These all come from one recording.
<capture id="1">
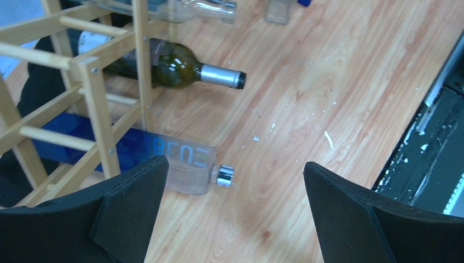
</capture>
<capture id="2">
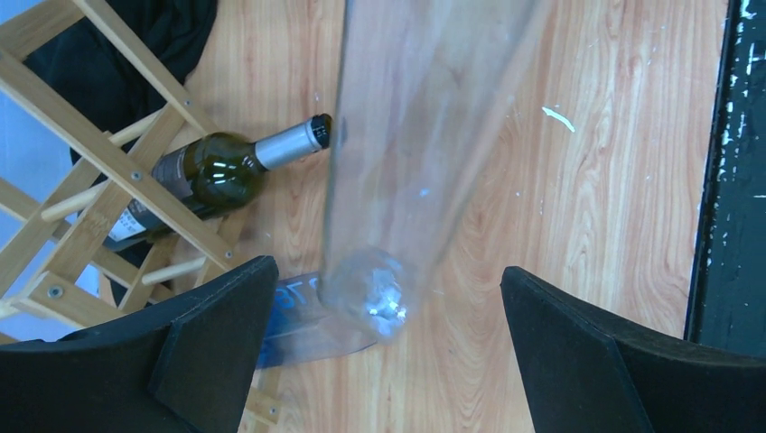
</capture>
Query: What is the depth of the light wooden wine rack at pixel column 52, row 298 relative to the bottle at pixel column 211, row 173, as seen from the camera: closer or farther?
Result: closer
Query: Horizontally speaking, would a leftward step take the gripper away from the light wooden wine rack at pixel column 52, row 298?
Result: nope
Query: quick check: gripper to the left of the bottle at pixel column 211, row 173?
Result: nope
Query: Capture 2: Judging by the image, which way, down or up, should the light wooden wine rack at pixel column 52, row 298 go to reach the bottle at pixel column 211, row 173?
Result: up
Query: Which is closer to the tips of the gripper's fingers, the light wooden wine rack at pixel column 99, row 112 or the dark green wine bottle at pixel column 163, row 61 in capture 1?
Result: the light wooden wine rack
